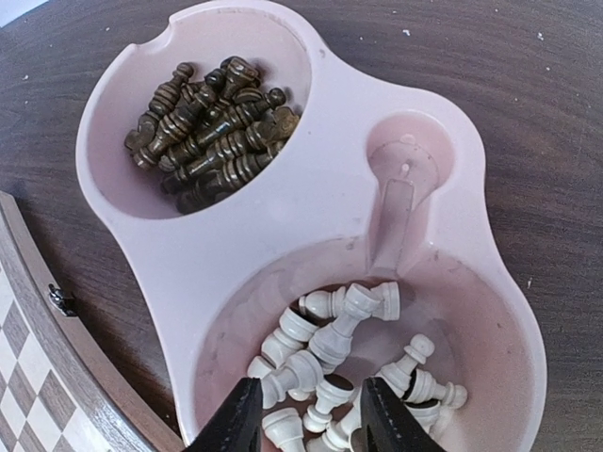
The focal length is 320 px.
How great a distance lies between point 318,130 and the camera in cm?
11.6

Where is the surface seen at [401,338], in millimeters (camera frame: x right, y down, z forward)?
(44, 53, 135)

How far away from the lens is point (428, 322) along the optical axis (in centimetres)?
13.3

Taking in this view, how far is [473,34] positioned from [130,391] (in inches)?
12.63

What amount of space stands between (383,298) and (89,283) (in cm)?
17.8

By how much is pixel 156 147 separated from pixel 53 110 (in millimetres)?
181

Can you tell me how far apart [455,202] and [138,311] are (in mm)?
171

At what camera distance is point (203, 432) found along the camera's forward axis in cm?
6.1

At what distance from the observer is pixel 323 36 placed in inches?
7.52

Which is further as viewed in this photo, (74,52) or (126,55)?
(74,52)

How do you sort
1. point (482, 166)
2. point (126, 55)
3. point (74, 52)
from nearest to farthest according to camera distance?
point (482, 166), point (126, 55), point (74, 52)

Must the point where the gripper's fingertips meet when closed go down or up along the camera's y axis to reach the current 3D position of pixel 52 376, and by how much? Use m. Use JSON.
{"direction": "down", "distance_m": 0.038}

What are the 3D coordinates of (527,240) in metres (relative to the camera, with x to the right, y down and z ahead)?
(0.118, 0.009, 0.143)

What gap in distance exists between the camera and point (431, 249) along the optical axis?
102 millimetres

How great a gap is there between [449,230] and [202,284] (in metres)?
0.088

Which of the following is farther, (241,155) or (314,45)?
(241,155)

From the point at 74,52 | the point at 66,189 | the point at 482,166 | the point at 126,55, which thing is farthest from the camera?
the point at 74,52

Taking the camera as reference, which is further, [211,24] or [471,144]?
[211,24]

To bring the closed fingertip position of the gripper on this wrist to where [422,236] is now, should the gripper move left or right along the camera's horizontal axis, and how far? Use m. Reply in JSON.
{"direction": "right", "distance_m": 0.038}

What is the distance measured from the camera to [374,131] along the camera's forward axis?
115 mm

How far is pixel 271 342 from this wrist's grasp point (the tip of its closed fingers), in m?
0.036

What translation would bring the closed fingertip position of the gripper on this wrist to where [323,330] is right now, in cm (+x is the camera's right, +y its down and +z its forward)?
(0.5, -1.3, 2.7)

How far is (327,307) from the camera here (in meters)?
0.124

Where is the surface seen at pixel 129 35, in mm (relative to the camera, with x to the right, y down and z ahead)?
(-162, -172, 227)

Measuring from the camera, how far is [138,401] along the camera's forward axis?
146 millimetres

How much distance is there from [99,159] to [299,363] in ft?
0.457

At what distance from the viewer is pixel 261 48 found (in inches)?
6.22
